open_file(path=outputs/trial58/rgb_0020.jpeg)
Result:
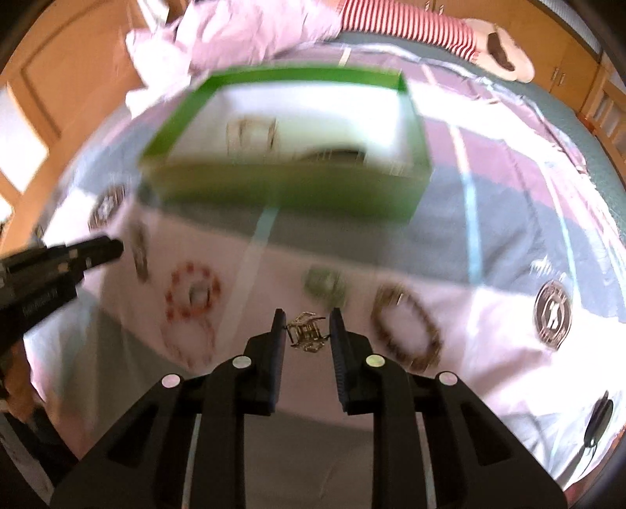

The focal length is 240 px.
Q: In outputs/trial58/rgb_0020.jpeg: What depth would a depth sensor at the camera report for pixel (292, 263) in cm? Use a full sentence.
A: Pixel (292, 263) has a depth from the camera of 21.0 cm.
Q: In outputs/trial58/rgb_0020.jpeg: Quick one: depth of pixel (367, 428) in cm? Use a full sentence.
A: The distance between the lens and pixel (367, 428) is 14.6 cm.
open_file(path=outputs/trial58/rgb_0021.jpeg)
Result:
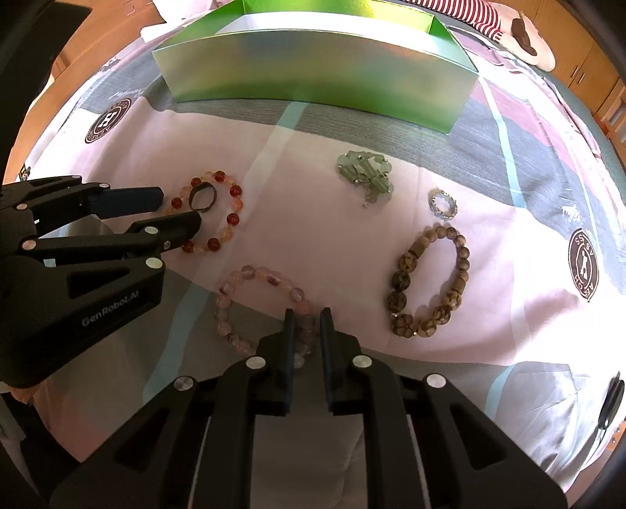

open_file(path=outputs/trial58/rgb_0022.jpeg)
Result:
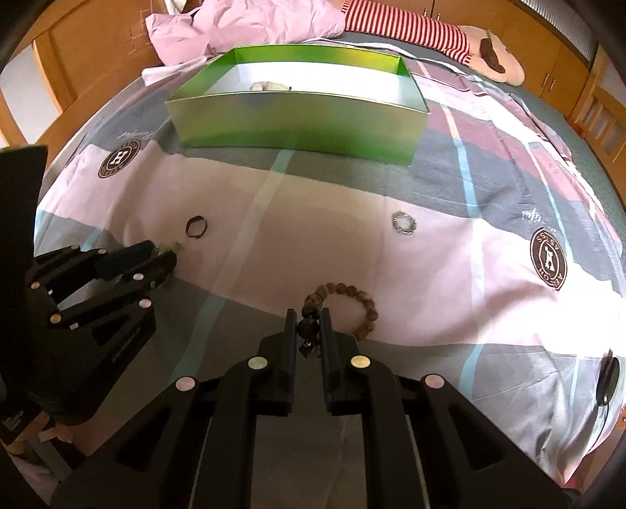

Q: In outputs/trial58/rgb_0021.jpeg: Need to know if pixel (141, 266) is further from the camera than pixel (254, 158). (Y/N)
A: N.
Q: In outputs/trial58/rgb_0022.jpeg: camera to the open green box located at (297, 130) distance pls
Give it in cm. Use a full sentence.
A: The depth of the open green box located at (297, 130) is 22.0 cm.
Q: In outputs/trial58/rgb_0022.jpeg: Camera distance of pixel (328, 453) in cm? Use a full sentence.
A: The scene depth at pixel (328, 453) is 12.0 cm.
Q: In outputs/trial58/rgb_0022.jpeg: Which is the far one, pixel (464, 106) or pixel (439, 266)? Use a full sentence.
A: Of the two, pixel (464, 106) and pixel (439, 266), the farther is pixel (464, 106).
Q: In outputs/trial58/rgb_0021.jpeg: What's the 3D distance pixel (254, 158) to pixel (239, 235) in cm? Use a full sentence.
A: From pixel (254, 158) to pixel (239, 235) it is 6.1 cm.
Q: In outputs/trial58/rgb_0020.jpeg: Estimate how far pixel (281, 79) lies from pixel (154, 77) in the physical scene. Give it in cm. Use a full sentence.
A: The distance from pixel (154, 77) to pixel (281, 79) is 33.3 cm.
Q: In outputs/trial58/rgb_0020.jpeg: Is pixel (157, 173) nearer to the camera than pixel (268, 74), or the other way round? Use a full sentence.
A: Of pixel (268, 74) and pixel (157, 173), the lower depth value goes to pixel (157, 173).
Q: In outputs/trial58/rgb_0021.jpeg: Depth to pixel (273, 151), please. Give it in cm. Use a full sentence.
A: The z-distance from the camera to pixel (273, 151) is 16.2 cm.
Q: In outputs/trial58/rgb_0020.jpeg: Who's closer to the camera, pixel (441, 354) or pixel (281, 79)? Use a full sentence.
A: The nearer to the camera, of pixel (441, 354) and pixel (281, 79), is pixel (441, 354).
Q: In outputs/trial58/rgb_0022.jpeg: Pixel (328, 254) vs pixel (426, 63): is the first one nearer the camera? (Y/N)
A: Y.
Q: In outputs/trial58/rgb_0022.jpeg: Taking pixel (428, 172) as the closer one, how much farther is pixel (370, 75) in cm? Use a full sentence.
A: Compared with pixel (428, 172), pixel (370, 75) is farther from the lens by 6.6 cm.
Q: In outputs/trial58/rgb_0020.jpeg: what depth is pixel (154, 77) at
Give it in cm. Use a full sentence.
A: The photo places pixel (154, 77) at a depth of 33.2 cm.
